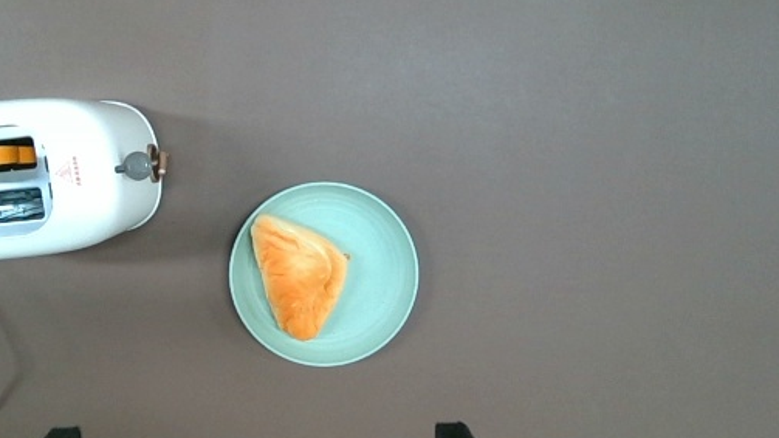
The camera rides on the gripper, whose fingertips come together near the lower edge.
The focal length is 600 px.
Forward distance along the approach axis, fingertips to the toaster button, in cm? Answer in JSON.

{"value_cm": 35.4}

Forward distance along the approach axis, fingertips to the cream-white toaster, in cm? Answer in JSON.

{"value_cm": 33.5}

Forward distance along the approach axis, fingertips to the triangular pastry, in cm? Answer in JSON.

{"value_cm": 44.4}

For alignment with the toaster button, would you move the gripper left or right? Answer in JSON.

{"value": "left"}

